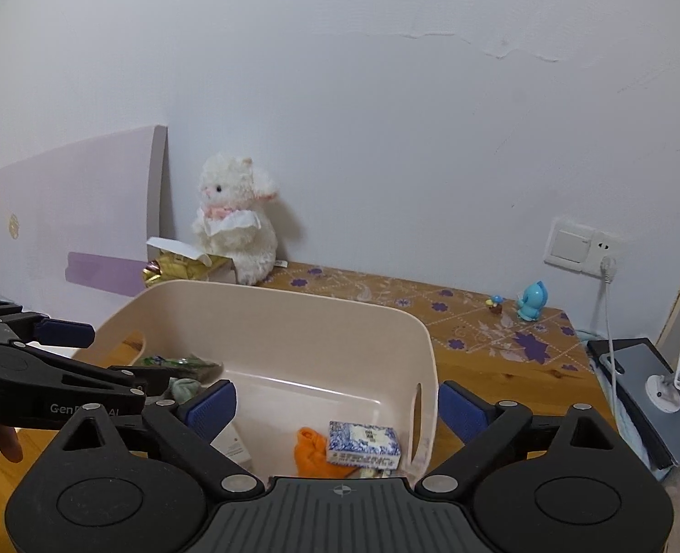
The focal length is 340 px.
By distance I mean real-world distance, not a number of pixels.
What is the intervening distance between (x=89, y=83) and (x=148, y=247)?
51.1 cm

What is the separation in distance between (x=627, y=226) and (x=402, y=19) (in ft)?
1.830

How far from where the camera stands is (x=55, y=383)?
96 mm

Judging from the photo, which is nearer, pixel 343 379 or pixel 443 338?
pixel 343 379

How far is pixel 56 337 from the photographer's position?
17.5cm

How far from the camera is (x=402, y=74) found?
19.30 inches

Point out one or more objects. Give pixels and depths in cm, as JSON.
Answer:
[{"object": "beige plastic bin", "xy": [298, 305], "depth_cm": 33.6}, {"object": "blue-and-white tissue pack", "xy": [363, 444], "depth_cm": 27.3}]

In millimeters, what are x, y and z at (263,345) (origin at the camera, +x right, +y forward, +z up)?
(-84, 362, -75)

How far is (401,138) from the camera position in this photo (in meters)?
0.539

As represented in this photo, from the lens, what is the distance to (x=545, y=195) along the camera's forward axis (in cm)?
51.2

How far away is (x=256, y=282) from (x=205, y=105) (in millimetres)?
373

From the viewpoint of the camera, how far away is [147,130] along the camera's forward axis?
1.909 ft

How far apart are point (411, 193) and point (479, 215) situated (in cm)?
12.6

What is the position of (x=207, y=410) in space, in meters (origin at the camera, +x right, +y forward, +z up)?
(-0.045, 0.102, -0.045)

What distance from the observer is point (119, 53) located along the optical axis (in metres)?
0.549

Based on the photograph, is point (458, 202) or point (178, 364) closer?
point (178, 364)

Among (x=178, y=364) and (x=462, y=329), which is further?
(x=462, y=329)

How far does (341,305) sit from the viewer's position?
1.075ft
